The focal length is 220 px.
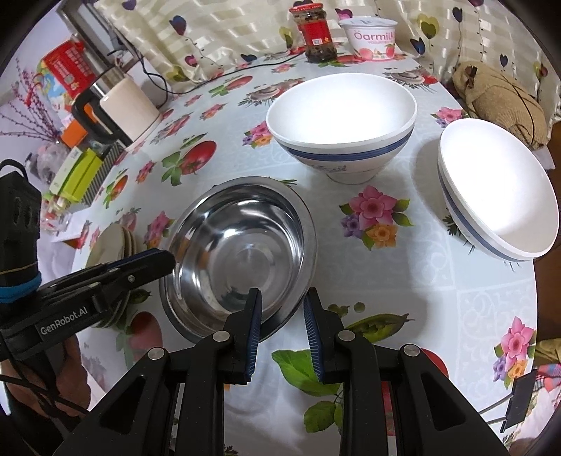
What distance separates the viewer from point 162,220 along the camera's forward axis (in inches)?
9.75

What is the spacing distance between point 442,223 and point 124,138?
2.113 ft

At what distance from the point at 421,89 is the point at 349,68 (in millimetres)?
140

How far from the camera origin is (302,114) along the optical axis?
16.0cm

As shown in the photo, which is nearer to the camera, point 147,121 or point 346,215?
point 346,215

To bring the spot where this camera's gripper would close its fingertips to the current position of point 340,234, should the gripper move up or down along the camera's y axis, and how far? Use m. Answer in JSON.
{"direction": "up", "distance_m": 0.040}

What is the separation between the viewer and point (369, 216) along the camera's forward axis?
0.524ft

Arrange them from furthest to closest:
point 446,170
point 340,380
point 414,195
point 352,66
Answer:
point 352,66
point 414,195
point 446,170
point 340,380

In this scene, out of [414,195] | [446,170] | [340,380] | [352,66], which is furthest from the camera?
[352,66]

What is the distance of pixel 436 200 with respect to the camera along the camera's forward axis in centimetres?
14.4

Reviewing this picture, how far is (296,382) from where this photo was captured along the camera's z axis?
12.6 centimetres

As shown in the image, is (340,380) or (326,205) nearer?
(340,380)

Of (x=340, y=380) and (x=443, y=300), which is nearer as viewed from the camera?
(x=340, y=380)

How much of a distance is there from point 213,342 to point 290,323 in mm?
85

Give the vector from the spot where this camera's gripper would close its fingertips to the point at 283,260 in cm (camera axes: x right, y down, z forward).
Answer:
(0.1, -2.1, 2.9)

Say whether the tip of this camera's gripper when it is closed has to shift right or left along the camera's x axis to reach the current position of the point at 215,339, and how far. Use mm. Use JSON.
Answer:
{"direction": "left", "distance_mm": 26}

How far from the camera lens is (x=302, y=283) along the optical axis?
115mm

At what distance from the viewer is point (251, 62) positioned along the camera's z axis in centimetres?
43.7

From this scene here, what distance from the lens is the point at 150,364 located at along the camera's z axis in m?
0.06

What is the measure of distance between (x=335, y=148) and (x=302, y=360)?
136mm

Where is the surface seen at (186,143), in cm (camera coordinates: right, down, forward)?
(-15.8, -16.1, 31.7)

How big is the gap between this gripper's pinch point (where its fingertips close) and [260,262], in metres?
0.04

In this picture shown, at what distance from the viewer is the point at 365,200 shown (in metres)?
0.17

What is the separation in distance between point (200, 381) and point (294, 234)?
0.11 meters

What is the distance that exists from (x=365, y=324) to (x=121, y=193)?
0.46 meters

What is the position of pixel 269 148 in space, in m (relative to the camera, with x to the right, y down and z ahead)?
(-0.012, -0.105, 0.234)

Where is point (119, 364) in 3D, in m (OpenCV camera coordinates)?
(-0.201, 0.157, 0.181)
